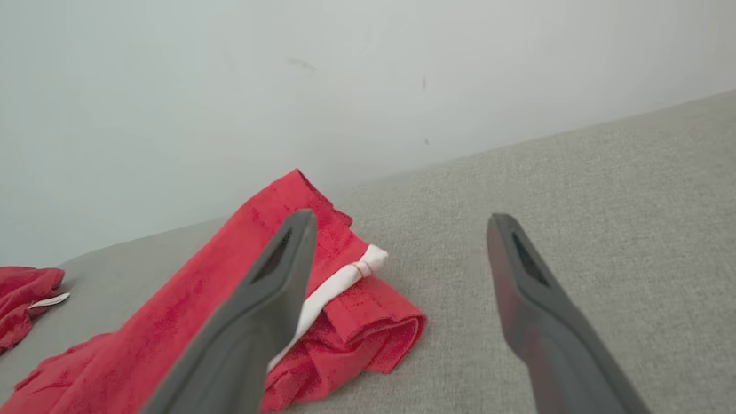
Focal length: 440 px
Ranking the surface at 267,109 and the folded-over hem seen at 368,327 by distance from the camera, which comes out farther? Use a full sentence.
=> Looking at the surface at 267,109 and the folded-over hem seen at 368,327, the one further back is the surface at 267,109.
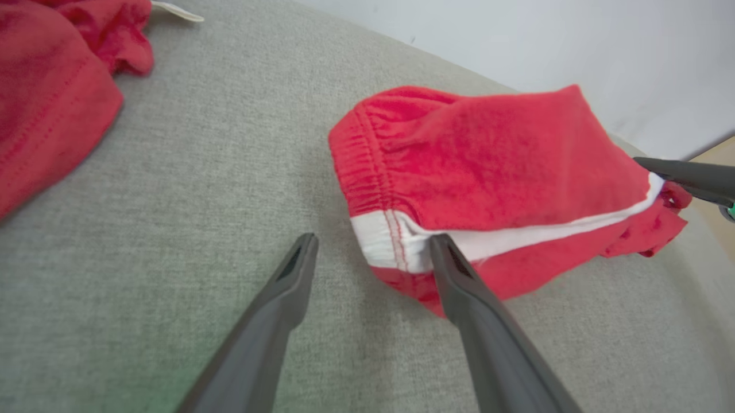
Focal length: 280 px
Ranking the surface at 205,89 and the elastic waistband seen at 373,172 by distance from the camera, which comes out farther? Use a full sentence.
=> Looking at the surface at 205,89 and the elastic waistband seen at 373,172, the one further back is the surface at 205,89.
